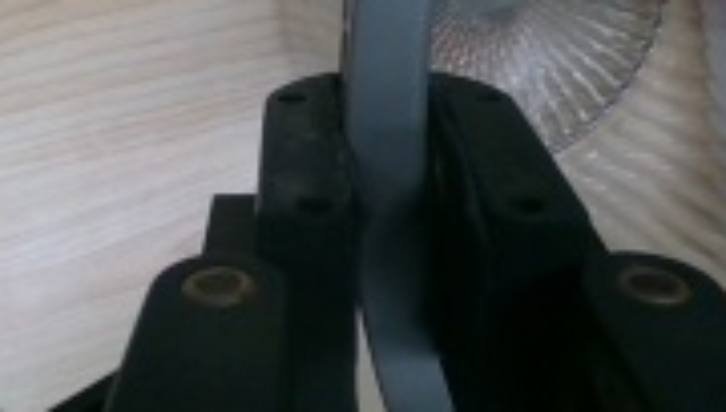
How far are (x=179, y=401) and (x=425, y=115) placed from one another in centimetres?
4.5

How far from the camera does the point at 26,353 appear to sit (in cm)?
36.8

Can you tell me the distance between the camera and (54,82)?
337 mm

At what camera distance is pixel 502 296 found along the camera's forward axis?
7.9 centimetres

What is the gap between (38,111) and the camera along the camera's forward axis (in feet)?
1.11

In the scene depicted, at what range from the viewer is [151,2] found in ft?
1.10

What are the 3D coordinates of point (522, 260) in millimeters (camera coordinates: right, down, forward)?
(14, 4, 78)

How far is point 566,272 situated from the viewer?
79 millimetres

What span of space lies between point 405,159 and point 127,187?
0.28m

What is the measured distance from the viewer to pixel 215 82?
34.9 centimetres

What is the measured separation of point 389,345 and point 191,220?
0.28 meters

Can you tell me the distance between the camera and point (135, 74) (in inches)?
13.47

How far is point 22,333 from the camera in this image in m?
0.36

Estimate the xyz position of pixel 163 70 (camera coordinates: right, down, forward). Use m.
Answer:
(-0.080, -0.054, 0.344)

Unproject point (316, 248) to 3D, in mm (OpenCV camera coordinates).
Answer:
(-4, 4, 80)
